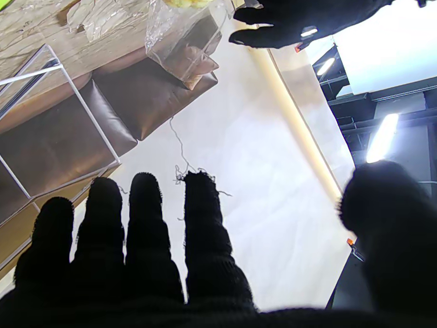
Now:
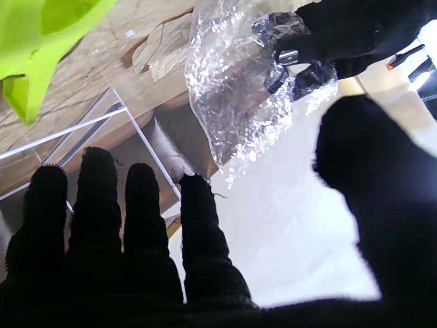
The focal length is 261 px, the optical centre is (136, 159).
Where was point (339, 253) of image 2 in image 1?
[244, 202]
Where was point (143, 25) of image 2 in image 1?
out of view
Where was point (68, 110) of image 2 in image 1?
[3, 63]
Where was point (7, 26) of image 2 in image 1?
out of view
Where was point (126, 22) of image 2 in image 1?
out of view
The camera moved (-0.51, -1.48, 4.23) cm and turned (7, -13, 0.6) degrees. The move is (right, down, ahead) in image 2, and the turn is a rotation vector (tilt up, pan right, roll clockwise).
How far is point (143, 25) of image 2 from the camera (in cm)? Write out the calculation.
Match in image 1: out of view, so can't triangulate
Depth ~ 21.5 cm
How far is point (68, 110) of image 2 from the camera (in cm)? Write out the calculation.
Match in image 1: (3, 63)
Lens distortion: small
Corrected for the turn = (3, 63) rotated by (-7, 13, -0.6) degrees = (73, 105)
Disparity in x = 73 - 68 = 5 px, too small to triangulate
Depth ~ 29.5 cm
